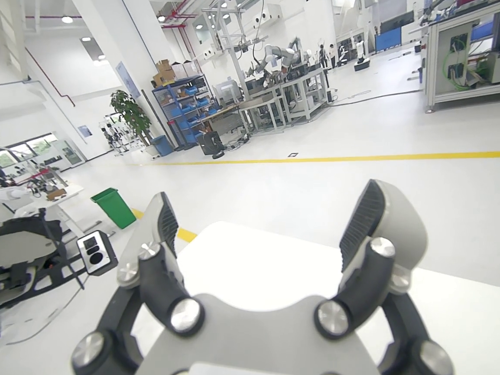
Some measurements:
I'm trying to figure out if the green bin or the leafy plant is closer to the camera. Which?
The green bin
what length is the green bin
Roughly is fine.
0.5 metres
